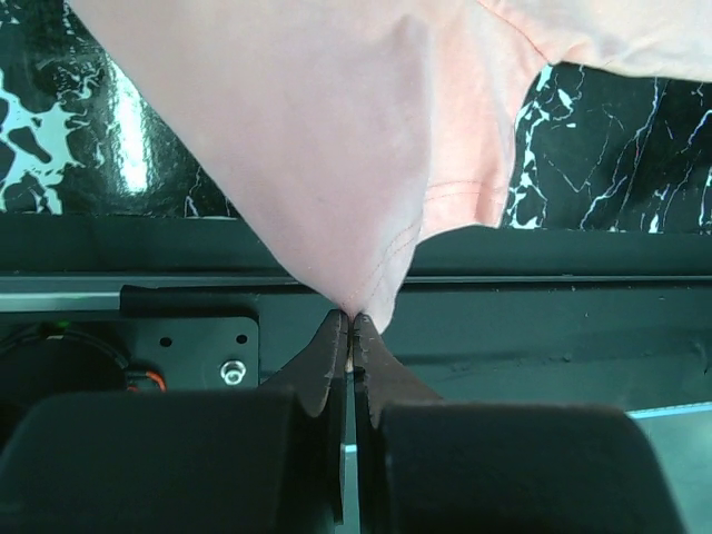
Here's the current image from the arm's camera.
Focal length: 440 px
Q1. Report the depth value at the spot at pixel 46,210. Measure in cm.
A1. around 20.3 cm

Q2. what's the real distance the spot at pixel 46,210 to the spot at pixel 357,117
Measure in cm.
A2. around 15.3 cm

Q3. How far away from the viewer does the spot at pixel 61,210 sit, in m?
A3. around 0.205 m

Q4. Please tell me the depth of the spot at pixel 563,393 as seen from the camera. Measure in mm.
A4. around 343 mm

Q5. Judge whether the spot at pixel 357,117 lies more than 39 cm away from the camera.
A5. no

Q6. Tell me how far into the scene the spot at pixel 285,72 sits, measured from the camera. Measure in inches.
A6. around 7.5 in

